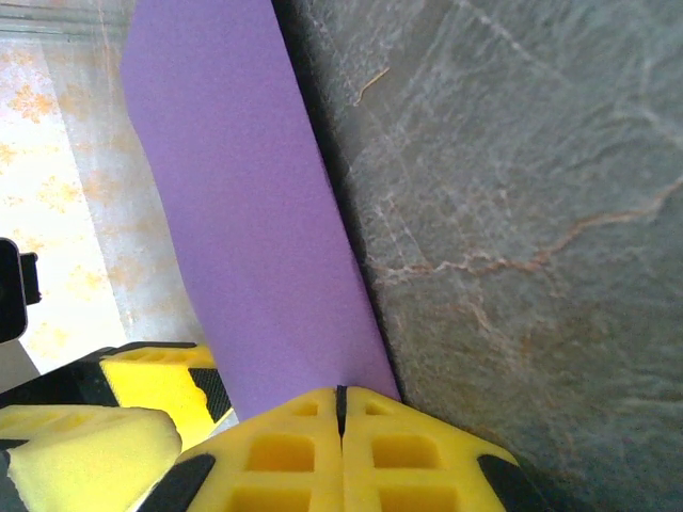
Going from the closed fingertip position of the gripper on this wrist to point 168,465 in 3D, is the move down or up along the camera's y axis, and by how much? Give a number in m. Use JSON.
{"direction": "down", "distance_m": 0.026}

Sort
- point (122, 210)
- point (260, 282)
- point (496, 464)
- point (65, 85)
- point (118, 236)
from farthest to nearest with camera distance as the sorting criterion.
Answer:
point (65, 85)
point (118, 236)
point (122, 210)
point (260, 282)
point (496, 464)

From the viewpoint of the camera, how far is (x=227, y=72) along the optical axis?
96 mm

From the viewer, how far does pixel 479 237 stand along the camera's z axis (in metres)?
0.059

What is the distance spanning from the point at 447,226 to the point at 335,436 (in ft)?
0.129

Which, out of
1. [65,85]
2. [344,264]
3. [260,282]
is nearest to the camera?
[344,264]

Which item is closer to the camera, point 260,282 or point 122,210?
point 260,282

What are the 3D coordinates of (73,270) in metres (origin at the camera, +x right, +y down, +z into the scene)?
(-0.422, 0.028, 0.640)

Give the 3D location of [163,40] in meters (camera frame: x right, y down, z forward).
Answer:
(-0.051, -0.060, 0.117)

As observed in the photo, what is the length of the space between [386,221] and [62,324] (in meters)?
0.714

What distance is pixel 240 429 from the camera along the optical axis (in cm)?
7.2

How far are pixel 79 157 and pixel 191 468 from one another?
1.885 ft

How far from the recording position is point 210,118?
0.108 metres

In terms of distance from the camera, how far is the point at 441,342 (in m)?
0.070

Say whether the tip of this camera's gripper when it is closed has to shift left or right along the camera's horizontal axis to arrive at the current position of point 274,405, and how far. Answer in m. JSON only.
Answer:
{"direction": "left", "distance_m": 0.022}

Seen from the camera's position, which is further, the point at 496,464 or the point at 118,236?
the point at 118,236

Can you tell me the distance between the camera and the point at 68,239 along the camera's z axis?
64.0cm

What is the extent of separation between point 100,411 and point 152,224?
14.4cm

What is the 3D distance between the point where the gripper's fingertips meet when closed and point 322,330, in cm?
1.9

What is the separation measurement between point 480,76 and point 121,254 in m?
0.431

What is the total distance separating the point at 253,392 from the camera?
13.8 centimetres

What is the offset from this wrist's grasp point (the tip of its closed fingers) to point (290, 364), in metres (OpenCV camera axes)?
(-0.015, -0.005, 0.018)

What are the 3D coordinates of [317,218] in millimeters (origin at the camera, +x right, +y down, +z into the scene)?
(-6, -7, 84)

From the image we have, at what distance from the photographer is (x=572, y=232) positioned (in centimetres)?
4.8

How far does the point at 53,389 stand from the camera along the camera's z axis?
0.173 m

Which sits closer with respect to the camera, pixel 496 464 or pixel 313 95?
pixel 496 464

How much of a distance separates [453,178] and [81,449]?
11.8 centimetres
